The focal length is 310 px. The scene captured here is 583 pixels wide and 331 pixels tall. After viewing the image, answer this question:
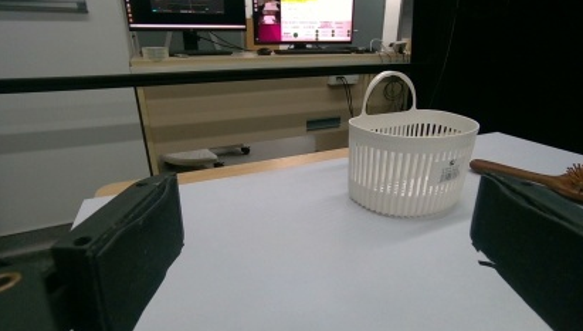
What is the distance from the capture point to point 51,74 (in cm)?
112.3

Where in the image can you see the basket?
[410,165]

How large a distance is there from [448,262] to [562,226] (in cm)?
25.4

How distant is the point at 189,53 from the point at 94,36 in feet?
1.454

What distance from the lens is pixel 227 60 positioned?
1380 mm

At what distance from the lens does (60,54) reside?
1.115m

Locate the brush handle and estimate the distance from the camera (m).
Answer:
[517, 171], 0.454 m

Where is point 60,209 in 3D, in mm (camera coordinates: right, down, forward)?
(-963, 183, 1276)

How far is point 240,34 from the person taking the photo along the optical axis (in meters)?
1.948

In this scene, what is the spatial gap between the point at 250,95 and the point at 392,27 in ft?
5.831

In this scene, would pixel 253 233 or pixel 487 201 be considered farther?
pixel 253 233

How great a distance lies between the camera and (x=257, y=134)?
1595 millimetres

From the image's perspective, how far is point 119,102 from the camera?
1260mm

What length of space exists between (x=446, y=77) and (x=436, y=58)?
0.334 ft

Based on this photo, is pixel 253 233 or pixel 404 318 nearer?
pixel 404 318

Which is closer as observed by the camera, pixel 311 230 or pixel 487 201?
pixel 487 201

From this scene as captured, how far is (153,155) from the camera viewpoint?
54.94 inches

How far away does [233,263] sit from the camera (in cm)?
28.8

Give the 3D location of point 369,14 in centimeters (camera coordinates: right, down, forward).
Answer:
(66.7, -128.6, 261.8)
